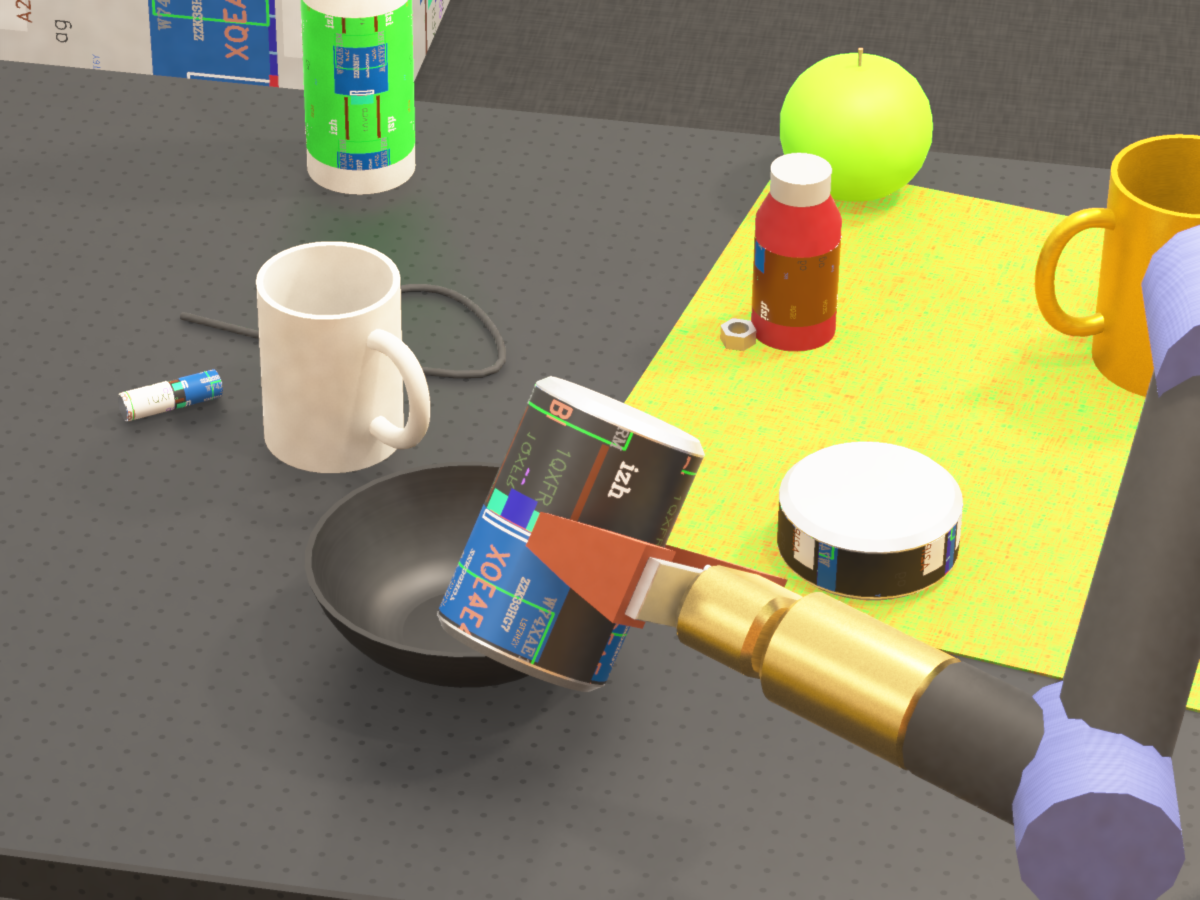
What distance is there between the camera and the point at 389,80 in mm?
1938

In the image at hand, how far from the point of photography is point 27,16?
3.49 meters

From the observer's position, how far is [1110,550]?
1369 millimetres

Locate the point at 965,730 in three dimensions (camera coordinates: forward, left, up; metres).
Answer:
(1.357, -0.136, -0.104)

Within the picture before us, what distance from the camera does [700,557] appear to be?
1.49 m

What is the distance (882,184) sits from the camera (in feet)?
6.35

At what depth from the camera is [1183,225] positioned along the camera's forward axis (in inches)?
69.20

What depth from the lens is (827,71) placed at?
1.94 metres

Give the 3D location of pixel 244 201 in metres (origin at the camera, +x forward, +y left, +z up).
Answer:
(1.964, 0.191, 0.134)

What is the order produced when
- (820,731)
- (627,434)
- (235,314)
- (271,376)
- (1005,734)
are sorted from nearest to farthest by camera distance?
(1005,734), (627,434), (820,731), (271,376), (235,314)

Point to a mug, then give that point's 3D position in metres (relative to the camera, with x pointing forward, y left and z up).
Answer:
[336, 359], at (1.723, 0.124, 0.043)

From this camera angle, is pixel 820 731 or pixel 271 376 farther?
pixel 271 376

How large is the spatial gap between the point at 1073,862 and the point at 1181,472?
0.15m

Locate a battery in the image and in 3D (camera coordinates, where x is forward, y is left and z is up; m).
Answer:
(170,395), at (1.793, 0.211, 0.027)

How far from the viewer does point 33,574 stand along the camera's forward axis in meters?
1.69

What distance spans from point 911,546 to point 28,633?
40.3 cm

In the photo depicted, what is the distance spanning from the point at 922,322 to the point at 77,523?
44.8 centimetres

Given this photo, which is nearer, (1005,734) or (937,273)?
(1005,734)

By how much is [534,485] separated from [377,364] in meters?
0.31
